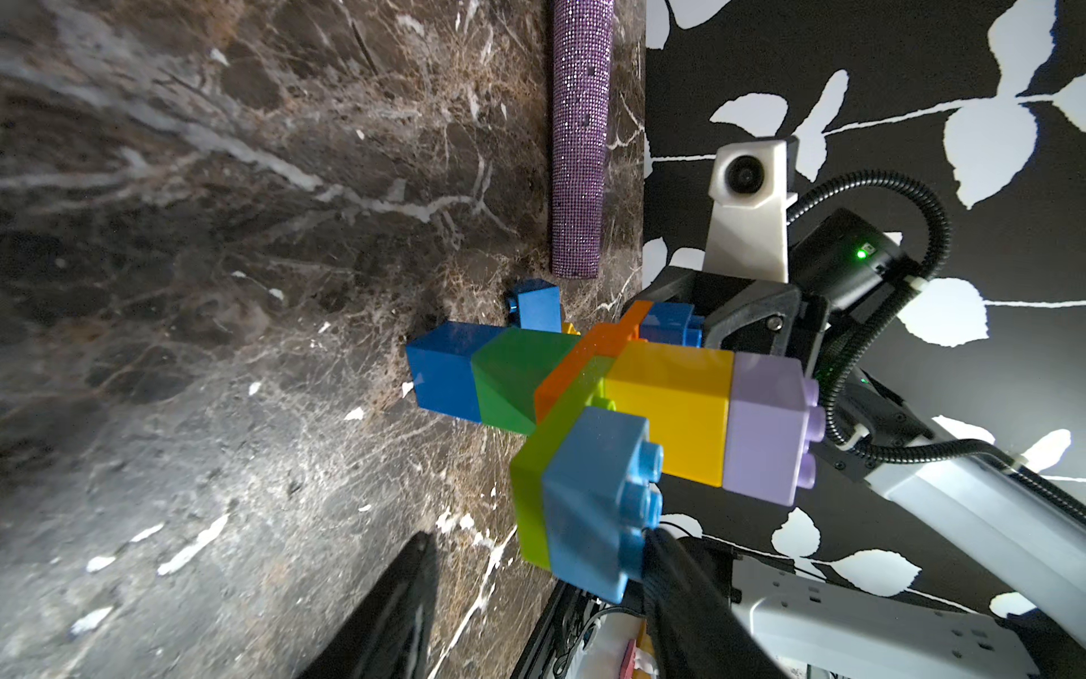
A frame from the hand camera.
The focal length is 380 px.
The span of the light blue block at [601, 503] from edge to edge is 3 centimetres.
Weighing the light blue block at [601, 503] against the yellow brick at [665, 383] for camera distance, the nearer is the light blue block.
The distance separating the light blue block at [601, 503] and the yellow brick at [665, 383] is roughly 5 centimetres.
